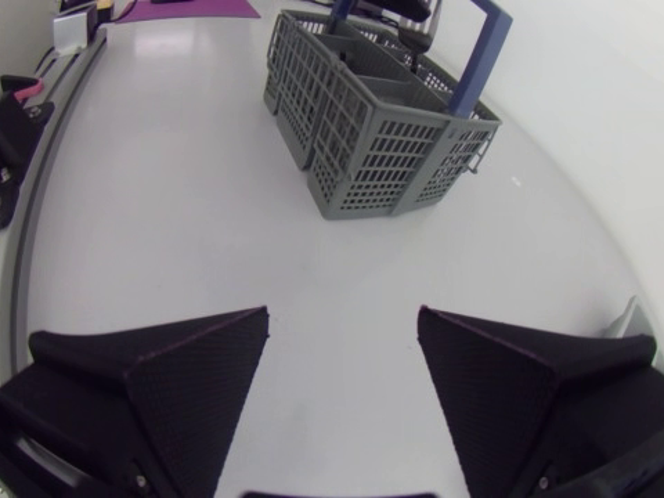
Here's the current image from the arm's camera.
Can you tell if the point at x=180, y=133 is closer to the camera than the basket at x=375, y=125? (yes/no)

no

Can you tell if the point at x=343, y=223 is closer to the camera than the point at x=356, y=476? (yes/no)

no

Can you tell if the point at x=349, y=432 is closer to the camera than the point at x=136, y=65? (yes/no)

yes

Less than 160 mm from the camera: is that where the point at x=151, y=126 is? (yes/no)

no

